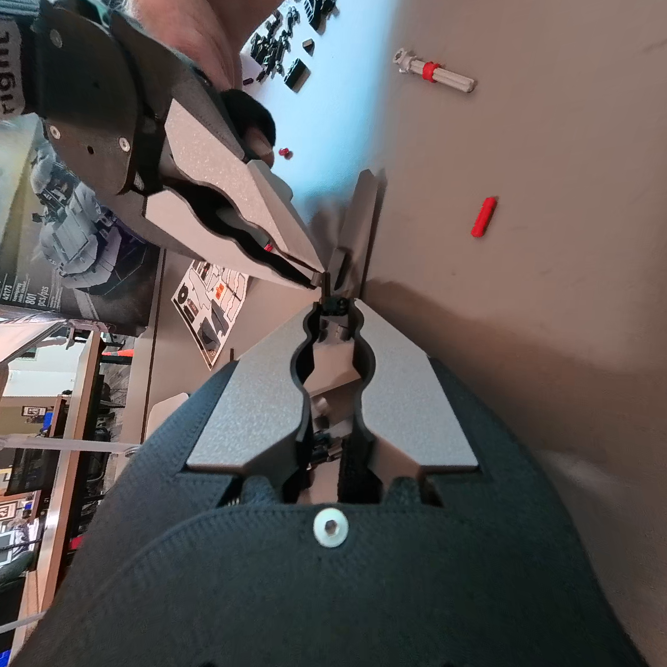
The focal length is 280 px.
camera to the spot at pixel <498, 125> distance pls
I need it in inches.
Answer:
4.7 in
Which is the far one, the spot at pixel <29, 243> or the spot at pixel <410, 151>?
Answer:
The spot at pixel <29, 243>
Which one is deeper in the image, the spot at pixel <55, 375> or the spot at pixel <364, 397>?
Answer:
The spot at pixel <55, 375>
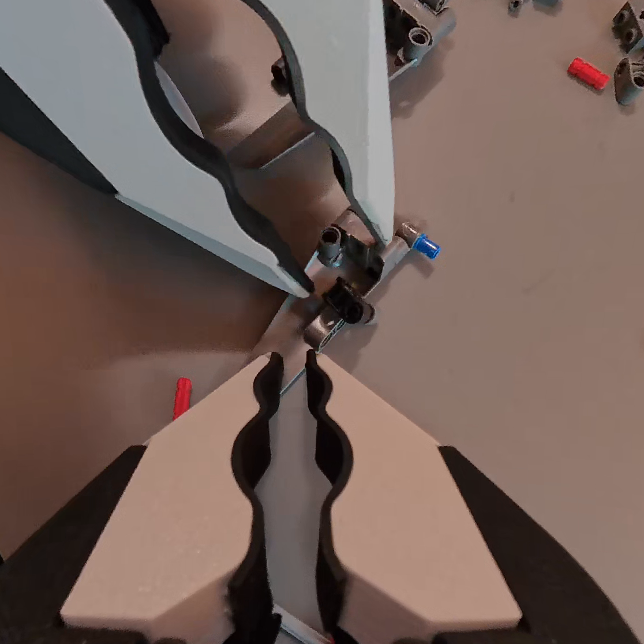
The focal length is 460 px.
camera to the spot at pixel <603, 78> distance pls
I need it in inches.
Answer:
8.1 in
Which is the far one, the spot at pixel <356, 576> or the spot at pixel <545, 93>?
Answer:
The spot at pixel <545, 93>
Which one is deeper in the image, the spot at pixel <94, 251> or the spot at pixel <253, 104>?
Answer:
The spot at pixel <253, 104>
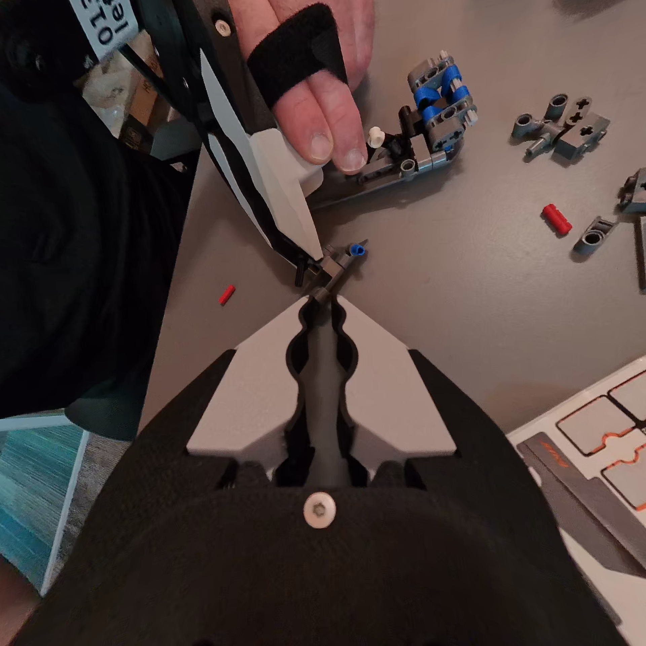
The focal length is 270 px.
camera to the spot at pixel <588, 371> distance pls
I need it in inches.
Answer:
4.4 in
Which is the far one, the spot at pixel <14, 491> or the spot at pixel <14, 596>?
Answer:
The spot at pixel <14, 491>
